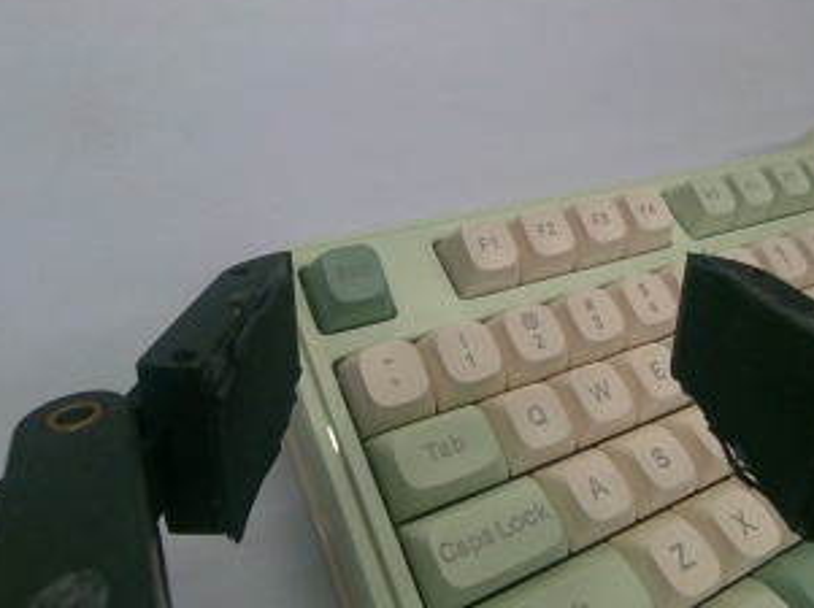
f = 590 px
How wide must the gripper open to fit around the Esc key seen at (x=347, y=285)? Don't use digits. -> Nineteen millimetres
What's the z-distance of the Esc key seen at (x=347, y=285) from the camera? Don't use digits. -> One hundred thirty-seven millimetres
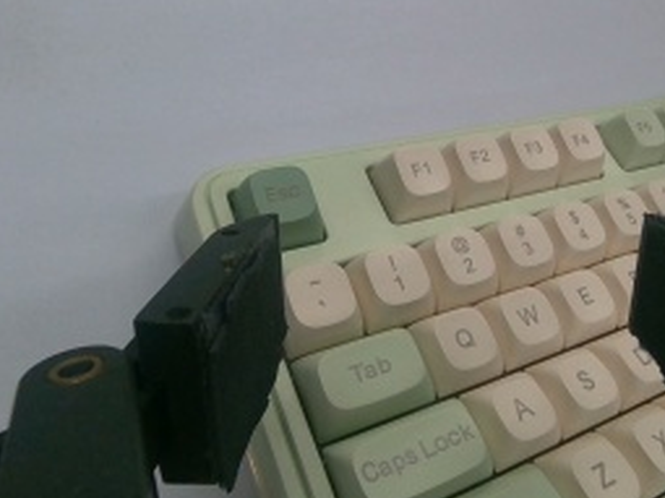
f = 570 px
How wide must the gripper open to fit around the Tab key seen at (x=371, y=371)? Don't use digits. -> Sixteen millimetres
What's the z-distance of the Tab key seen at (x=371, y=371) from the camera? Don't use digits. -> One hundred seventeen millimetres
